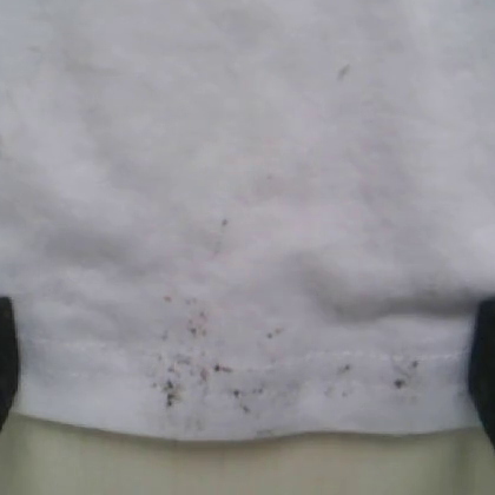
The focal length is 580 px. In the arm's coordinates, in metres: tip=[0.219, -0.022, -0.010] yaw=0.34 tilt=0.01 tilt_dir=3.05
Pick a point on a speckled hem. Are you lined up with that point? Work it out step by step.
Speckled hem: at (245, 382)
Going straight down, the gripper lands at: (250, 340)
Error right in the image ≈ -0.001 m
Error up in the image ≈ -0.008 m
Image right, in the arm's axes = (cos(yaw), sin(yaw)) = (cos(0.34), sin(0.34)) = (0.943, 0.333)
Image up, in the arm's axes = (-sin(yaw), cos(yaw)) = (-0.333, 0.943)
Move = error right * image right + error up * image up = -0.001 * (0.943, 0.333) + (-0.008) * (-0.333, 0.943) = (0.002, -0.008) m
Goal = tip + move = (0.219, -0.022) + (0.002, -0.008) = (0.221, -0.030) m
Length of the move = sqrt(0.002^2 + (-0.008)^2) = 0.008 m
Lined up (within 0.02 m)? 0.008 < 0.02, so yes
